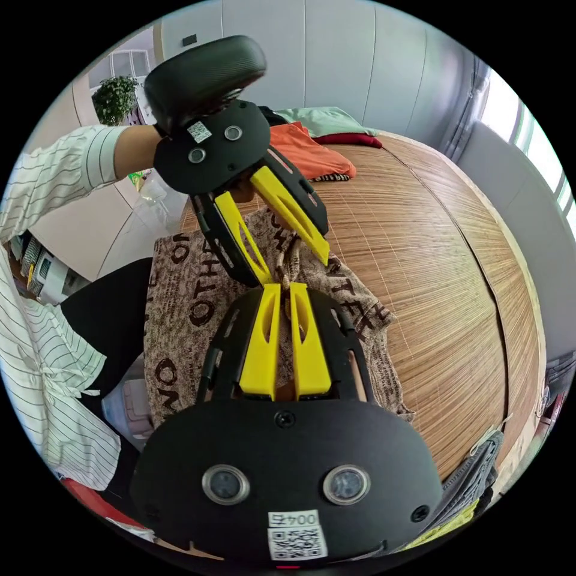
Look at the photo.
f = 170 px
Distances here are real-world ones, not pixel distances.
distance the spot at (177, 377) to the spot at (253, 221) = 25.2 centimetres
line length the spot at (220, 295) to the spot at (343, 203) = 30.4 centimetres
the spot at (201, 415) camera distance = 4.3 centimetres
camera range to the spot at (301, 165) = 32.4 centimetres
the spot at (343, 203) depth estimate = 31.9 centimetres
